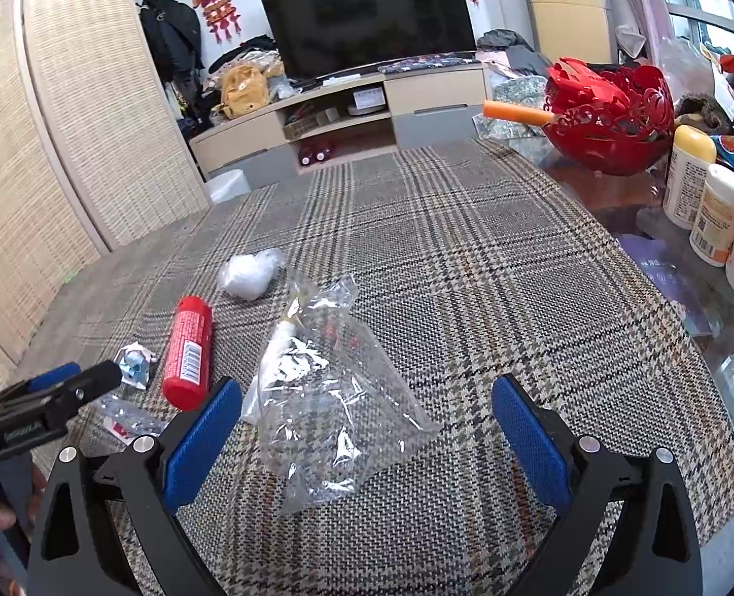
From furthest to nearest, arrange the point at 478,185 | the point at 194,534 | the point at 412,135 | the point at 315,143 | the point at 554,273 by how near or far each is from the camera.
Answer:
the point at 315,143
the point at 412,135
the point at 478,185
the point at 554,273
the point at 194,534

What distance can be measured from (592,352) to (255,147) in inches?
60.85

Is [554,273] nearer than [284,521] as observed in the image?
No

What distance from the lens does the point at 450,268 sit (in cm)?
22.0

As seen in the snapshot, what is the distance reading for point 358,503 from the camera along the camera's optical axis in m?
0.121

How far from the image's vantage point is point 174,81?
1260 mm

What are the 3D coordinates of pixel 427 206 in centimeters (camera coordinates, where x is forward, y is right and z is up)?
(29.5, 6.0, 9.0)

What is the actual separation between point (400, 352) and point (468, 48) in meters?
1.834

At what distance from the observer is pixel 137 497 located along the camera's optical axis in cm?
4.4

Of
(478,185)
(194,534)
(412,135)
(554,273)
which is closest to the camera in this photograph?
(194,534)

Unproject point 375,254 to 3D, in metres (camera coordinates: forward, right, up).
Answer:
(0.254, 0.007, 0.035)

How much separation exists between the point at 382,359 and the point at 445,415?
0.051m

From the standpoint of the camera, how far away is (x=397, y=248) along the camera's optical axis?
255 millimetres

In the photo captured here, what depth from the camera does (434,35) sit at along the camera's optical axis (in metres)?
1.199

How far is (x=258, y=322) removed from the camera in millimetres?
229

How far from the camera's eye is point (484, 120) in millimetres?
1187

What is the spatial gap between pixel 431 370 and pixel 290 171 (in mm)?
1484

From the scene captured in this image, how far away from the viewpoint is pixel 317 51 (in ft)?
4.149

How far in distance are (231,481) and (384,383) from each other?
104 mm

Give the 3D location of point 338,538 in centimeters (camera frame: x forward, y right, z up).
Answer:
(10.9, -1.3, -10.9)

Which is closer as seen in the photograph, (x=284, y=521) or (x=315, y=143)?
(x=284, y=521)

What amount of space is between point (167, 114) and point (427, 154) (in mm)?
981

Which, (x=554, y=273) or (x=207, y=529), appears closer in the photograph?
(x=207, y=529)
